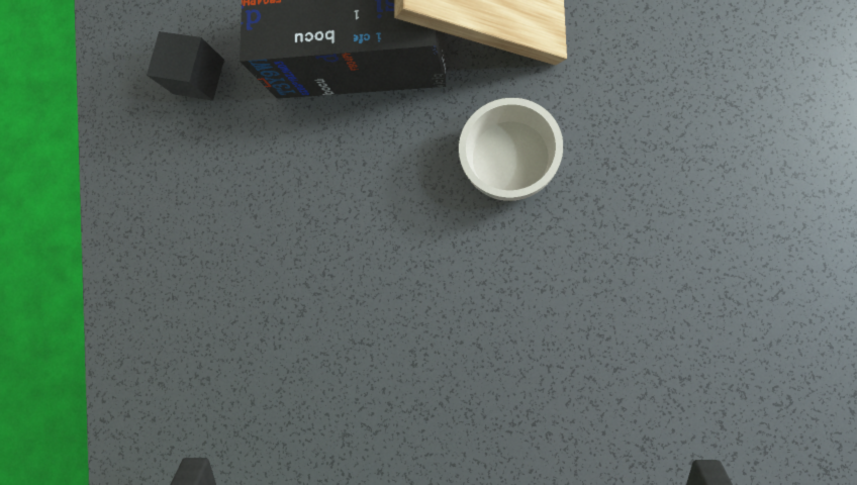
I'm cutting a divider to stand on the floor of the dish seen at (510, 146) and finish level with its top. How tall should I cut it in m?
Around 0.019 m
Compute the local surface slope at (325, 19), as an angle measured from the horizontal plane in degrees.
Around 0 degrees
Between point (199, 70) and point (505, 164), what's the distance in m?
Around 0.194 m
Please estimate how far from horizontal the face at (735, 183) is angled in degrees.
Around 0 degrees
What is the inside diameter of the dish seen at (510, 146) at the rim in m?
Around 0.049 m
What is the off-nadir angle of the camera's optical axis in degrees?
Around 11 degrees
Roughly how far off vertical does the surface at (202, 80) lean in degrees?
Around 0 degrees
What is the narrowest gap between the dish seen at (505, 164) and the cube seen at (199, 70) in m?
Around 0.166 m
